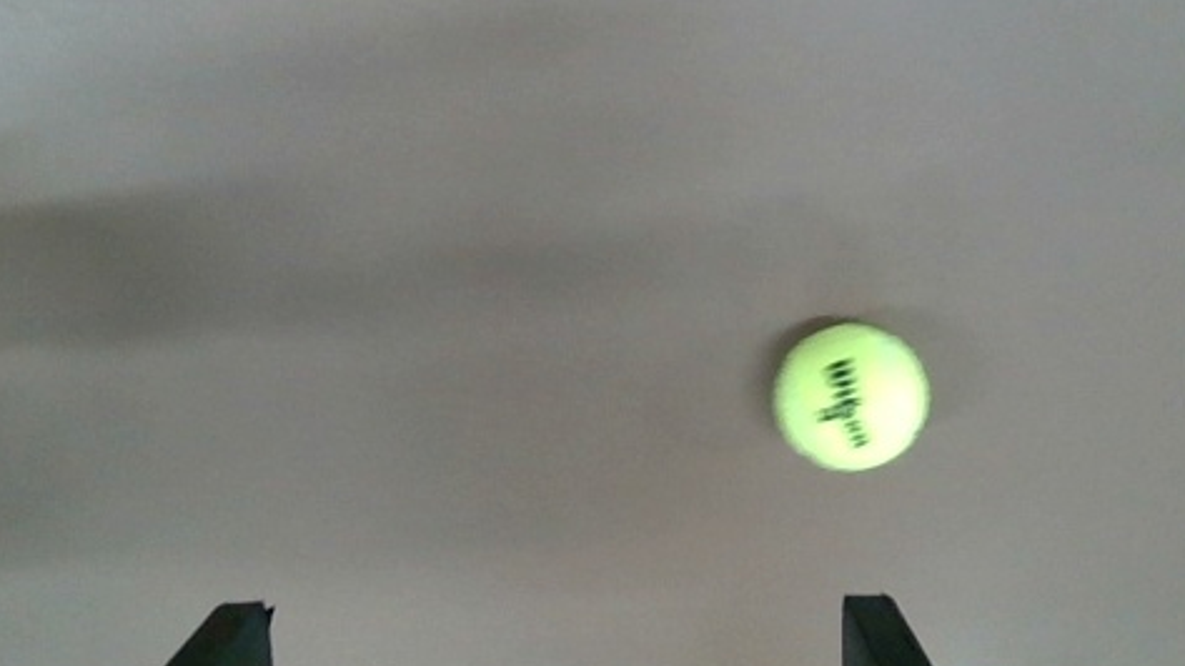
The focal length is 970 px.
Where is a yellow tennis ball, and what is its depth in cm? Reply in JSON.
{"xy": [853, 384], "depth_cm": 44.0}
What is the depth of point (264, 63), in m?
0.456
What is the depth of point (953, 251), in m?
0.466
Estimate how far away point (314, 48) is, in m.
0.452
